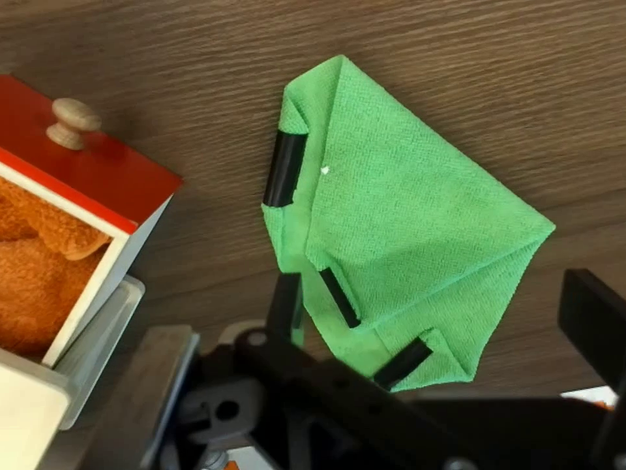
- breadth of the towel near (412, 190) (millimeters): 184
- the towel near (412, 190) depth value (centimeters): 29.6
